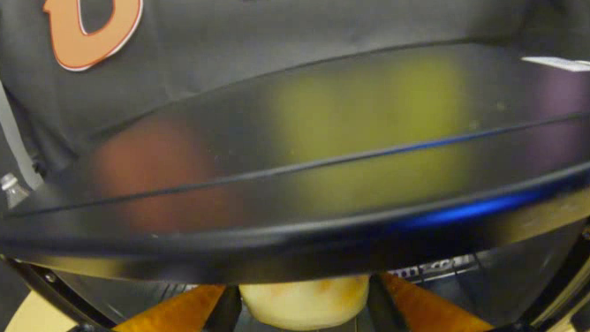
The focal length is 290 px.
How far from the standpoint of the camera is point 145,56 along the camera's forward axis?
0.416 meters

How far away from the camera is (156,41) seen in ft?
1.331

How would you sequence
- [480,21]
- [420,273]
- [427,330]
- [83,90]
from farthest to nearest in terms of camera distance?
[83,90] → [480,21] → [420,273] → [427,330]

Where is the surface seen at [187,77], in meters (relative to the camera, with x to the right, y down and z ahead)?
(-0.180, -0.169, 0.429)

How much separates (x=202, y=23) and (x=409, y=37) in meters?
0.335

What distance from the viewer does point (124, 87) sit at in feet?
1.437

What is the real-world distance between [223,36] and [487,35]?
17.86 inches

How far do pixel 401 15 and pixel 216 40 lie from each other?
300mm

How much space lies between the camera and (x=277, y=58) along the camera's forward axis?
0.411m

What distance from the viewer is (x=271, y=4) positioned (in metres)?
0.379

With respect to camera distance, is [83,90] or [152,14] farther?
[83,90]

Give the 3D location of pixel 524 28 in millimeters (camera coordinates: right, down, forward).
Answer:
(435, -306, 338)

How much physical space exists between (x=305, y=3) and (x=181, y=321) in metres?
0.465

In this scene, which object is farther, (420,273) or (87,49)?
(87,49)

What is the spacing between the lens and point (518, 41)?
0.354m

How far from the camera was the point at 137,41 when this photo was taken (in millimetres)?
406

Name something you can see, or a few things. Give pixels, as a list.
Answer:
- light wooden table [30,326]
- black toaster oven [352,146]

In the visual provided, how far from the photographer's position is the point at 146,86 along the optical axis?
17.19 inches
